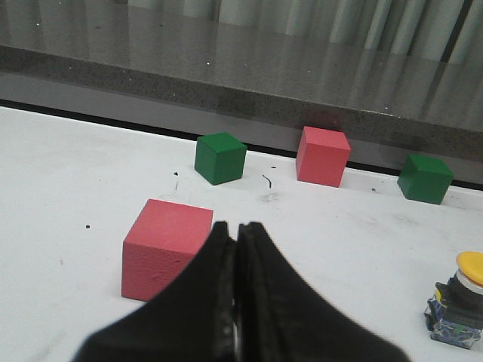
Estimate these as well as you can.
Q: Give me the depth of the pink cube near x=324, y=148. I need it in mm. Just the number.
A: 494
Q: open gripper how much for the green cube near x=220, y=152? I need it in mm. Just the number.
A: 65
Q: distance from camera to the green cube near x=220, y=152? I need it in mm. Just the number.
A: 456
